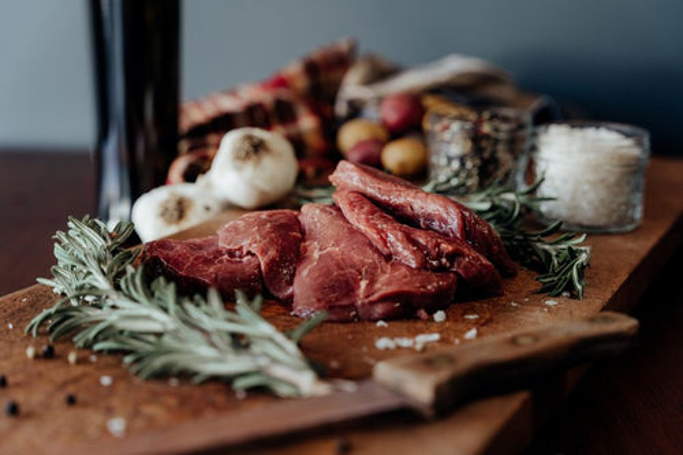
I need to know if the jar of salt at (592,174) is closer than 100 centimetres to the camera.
Yes
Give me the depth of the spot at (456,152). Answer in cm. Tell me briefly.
The depth is 74.8 centimetres.
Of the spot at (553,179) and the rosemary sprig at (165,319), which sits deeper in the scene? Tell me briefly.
the spot at (553,179)
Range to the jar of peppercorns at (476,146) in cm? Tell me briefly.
About 74.4 centimetres.
